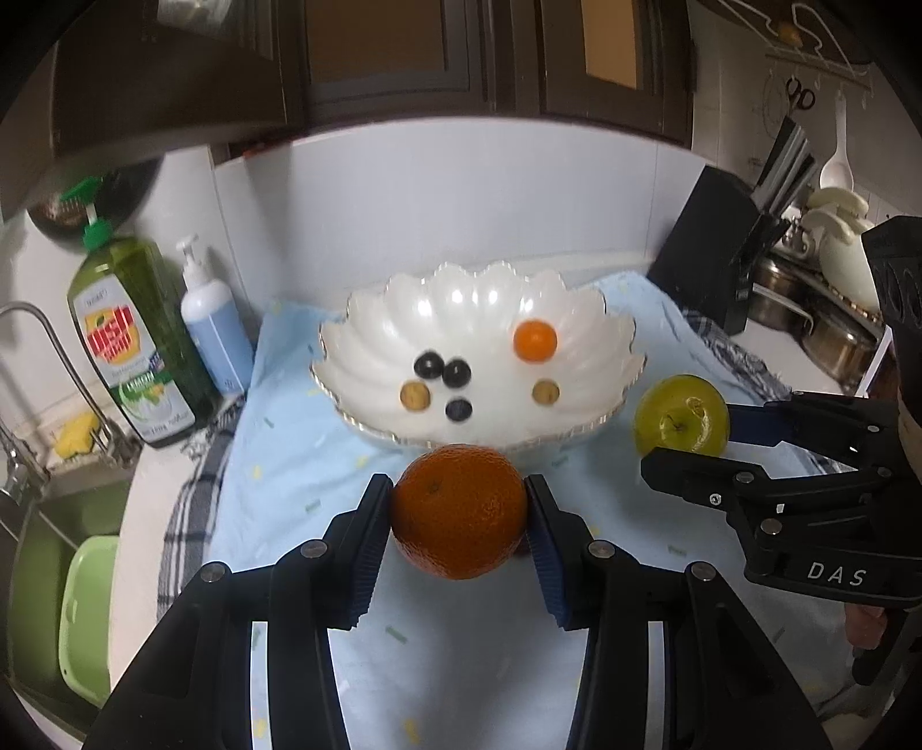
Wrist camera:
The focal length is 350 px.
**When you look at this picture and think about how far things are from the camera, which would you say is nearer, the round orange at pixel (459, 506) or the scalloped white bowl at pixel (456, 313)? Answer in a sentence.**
Of the round orange at pixel (459, 506) and the scalloped white bowl at pixel (456, 313), nearest the camera position is the round orange.

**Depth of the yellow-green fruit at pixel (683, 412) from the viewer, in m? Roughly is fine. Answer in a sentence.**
The distance between the lens and the yellow-green fruit at pixel (683, 412) is 0.12 m.

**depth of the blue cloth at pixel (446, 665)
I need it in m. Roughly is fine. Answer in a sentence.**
From the viewpoint of this photo, the blue cloth at pixel (446, 665) is 0.16 m away.

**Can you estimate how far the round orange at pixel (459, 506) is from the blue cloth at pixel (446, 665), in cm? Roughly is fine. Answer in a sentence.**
Measured in 3D, the distance from the blue cloth at pixel (446, 665) to the round orange at pixel (459, 506) is 14 cm.

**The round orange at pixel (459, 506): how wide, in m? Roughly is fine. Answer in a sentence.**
The round orange at pixel (459, 506) is approximately 0.04 m in width.

